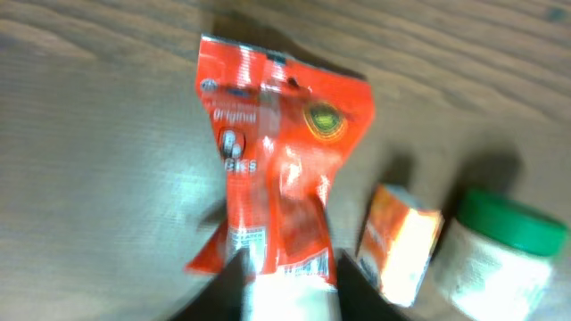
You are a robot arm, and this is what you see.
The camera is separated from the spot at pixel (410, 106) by 8.5 in.
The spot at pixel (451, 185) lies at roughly 9.5 in from the camera.
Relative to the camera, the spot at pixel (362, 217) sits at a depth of 9.4 in.
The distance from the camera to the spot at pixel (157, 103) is 7.5 in.
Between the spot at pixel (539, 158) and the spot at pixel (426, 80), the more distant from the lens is the spot at pixel (539, 158).
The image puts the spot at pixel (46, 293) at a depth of 8.6 in.
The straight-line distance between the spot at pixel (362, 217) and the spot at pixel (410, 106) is 3.7 in.
